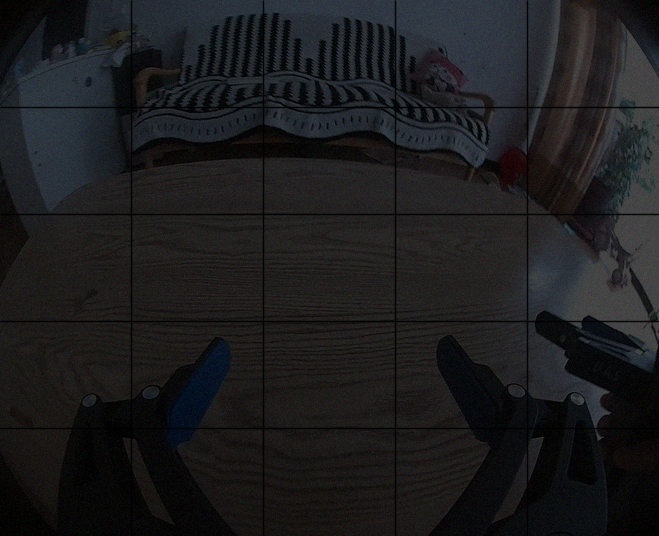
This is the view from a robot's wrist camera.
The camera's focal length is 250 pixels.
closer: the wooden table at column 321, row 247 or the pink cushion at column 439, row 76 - The wooden table.
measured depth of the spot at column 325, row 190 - 342mm.
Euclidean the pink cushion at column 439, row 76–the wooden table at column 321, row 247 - 1493mm.
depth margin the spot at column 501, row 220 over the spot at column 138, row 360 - 222mm.
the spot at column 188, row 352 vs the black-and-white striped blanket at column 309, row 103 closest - The spot at column 188, row 352.
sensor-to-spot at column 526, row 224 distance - 389mm.
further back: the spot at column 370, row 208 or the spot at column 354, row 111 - The spot at column 354, row 111.
